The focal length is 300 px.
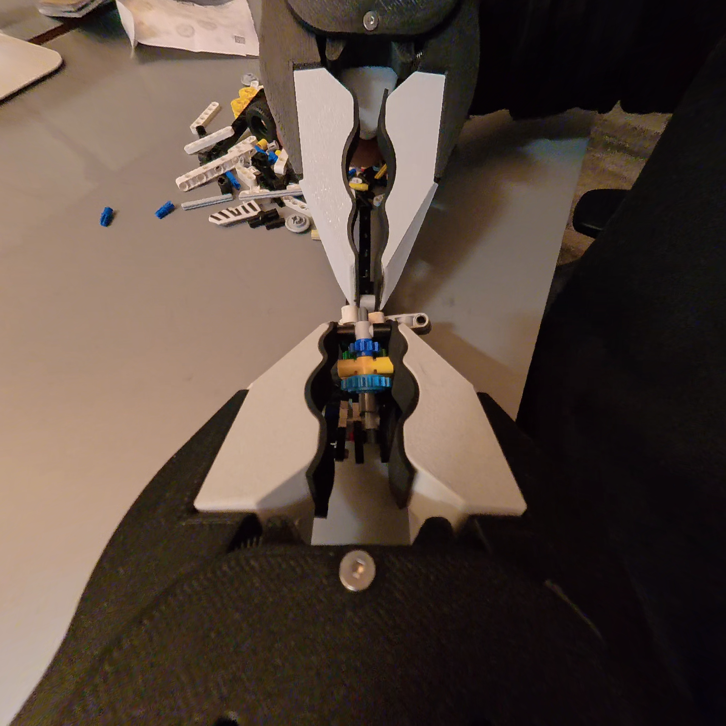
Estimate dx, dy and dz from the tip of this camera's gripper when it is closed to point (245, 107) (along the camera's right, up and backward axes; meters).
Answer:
(-0.107, 0.218, -0.124)

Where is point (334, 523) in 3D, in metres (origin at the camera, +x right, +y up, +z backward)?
(-0.015, -0.082, -0.157)

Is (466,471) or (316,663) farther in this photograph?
(466,471)

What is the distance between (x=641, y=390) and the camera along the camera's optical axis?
16.9 centimetres

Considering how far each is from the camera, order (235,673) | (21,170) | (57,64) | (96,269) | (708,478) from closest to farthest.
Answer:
(235,673), (708,478), (96,269), (21,170), (57,64)

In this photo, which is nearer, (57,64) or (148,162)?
(148,162)

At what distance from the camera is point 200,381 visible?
185 millimetres

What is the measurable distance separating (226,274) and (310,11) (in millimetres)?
147

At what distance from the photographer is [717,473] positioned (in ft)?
0.447

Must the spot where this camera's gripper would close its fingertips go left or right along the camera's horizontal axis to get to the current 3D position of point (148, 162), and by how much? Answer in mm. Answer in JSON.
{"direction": "left", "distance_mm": 187}

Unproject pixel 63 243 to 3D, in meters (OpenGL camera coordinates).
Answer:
(-0.219, 0.088, -0.223)

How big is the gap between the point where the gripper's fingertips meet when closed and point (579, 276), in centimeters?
18.9

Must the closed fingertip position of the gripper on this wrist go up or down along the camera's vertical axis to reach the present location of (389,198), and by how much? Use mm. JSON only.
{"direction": "up", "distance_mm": 62}

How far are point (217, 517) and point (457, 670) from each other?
0.158 ft

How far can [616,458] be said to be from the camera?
0.173 meters

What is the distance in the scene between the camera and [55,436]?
16.7cm

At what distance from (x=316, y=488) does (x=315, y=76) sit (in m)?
0.160

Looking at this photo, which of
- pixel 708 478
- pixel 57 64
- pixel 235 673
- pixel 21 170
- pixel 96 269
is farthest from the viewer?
pixel 57 64

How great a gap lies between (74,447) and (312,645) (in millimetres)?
194

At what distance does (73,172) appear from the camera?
254 millimetres

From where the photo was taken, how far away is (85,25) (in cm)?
35.7

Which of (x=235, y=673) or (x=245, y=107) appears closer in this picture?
(x=235, y=673)

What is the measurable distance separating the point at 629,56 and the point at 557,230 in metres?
0.121

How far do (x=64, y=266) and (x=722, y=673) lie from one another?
42.1 centimetres

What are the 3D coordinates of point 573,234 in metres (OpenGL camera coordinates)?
(0.366, 0.223, -0.530)

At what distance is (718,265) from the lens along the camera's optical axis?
0.493 ft

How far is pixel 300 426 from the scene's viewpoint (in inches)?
3.26
